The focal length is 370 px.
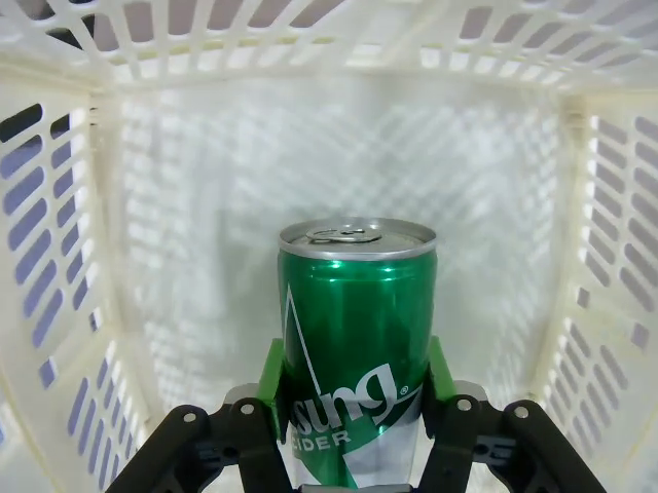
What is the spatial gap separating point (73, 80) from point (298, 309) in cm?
11.7

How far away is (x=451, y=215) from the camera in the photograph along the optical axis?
6.58 inches

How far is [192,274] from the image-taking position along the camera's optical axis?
16.4 cm

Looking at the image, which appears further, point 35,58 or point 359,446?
point 359,446

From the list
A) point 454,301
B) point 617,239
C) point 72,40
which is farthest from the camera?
point 454,301

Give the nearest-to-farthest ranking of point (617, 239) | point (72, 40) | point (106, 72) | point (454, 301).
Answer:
point (72, 40) → point (106, 72) → point (617, 239) → point (454, 301)

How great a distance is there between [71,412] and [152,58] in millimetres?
133

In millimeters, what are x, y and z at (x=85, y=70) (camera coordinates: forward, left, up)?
(100, 85, 64)

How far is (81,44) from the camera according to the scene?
78 millimetres

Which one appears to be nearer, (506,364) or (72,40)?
(72,40)

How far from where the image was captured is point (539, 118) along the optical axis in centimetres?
15.6

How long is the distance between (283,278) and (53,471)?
0.11 meters

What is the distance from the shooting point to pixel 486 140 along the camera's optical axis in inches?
6.22

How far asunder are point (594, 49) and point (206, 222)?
0.16 metres

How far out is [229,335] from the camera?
17.5 centimetres

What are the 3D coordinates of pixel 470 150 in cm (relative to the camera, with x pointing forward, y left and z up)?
(15.9, -6.5, 4.7)

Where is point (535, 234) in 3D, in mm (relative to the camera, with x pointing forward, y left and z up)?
(174, -108, 10)

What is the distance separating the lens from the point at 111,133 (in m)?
0.14

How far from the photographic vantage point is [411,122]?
6.02 inches

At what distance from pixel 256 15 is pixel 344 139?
0.248 ft

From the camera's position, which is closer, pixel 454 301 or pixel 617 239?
pixel 617 239

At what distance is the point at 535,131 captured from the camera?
0.16 metres

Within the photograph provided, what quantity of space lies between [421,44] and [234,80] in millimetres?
77
